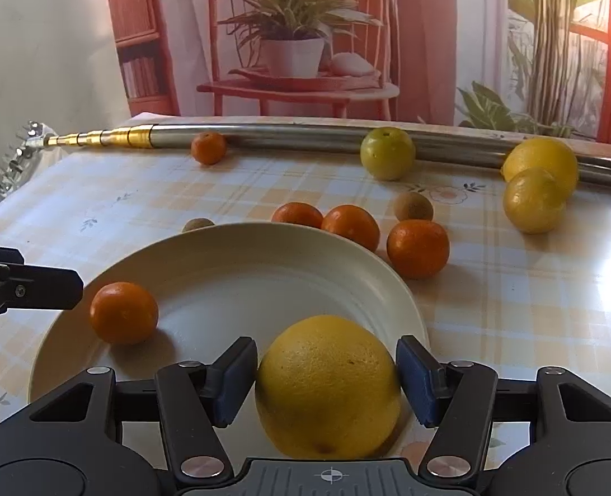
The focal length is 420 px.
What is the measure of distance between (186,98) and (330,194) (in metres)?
0.75

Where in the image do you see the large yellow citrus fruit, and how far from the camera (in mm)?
(328, 387), 109 mm

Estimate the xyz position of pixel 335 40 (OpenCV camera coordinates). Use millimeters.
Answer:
(54, -403, 741)

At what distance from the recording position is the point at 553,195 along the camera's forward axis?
0.24 meters

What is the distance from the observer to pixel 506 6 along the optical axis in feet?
1.88

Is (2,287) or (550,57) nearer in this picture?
(2,287)

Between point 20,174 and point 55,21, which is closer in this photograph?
point 20,174

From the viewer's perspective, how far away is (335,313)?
0.736 ft

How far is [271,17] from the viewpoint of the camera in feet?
2.49

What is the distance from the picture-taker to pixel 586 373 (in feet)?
0.56

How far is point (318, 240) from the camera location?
24.9 centimetres

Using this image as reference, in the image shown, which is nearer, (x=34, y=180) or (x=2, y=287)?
(x=2, y=287)

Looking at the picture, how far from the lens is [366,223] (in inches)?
9.96

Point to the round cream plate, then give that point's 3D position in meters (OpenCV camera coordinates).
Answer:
[234,270], at (-0.044, 0.014, 0.260)

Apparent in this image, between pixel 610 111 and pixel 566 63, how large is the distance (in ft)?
0.39

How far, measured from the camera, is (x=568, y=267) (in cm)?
23.8

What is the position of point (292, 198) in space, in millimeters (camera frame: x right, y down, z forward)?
(-11, -41, 346)

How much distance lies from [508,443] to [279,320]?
13.5 cm

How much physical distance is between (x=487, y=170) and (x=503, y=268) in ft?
0.48
